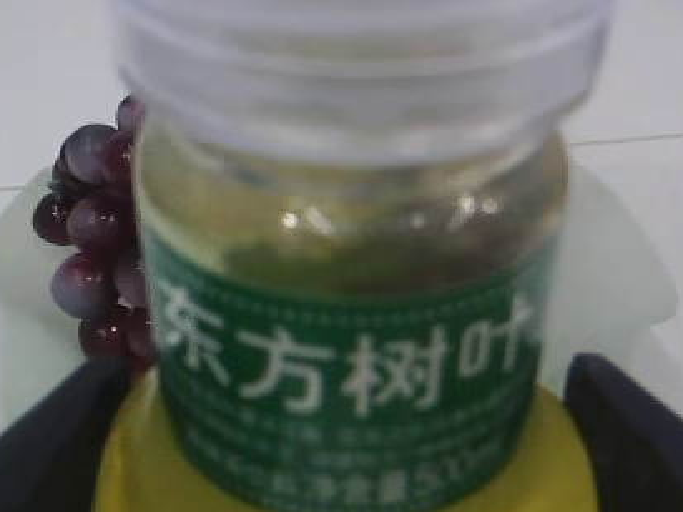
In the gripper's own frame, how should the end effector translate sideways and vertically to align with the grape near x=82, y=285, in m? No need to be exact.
0.07 m to the left, 0.03 m down
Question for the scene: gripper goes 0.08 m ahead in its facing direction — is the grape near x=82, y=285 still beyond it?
yes
